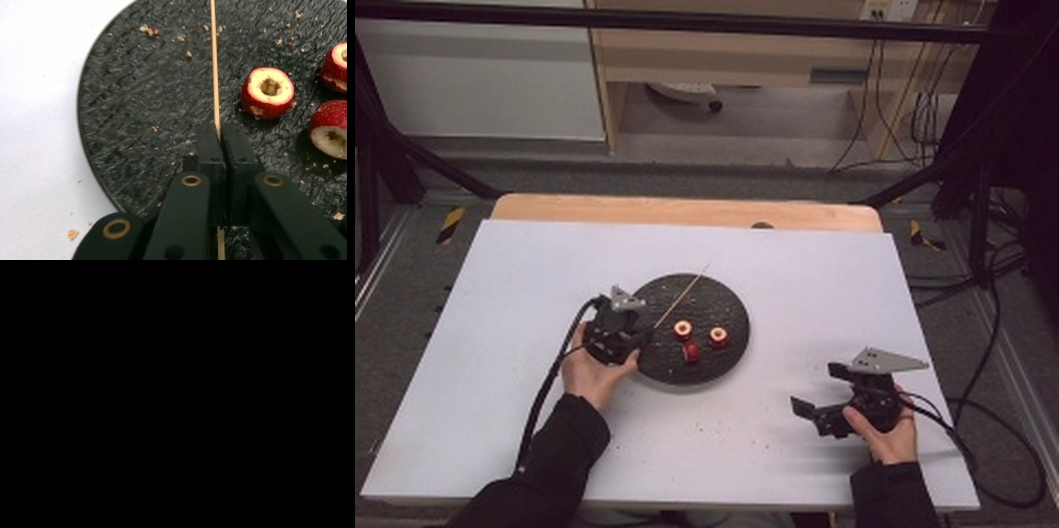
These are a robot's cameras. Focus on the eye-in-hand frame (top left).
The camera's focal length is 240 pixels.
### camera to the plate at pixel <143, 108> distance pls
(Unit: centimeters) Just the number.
13.5

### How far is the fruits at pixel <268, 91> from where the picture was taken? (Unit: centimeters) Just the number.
13.4

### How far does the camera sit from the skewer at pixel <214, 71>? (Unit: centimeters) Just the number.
15.1

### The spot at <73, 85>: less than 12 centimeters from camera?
no

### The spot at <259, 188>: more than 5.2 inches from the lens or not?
no

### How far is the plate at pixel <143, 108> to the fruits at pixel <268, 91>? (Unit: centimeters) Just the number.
7.3

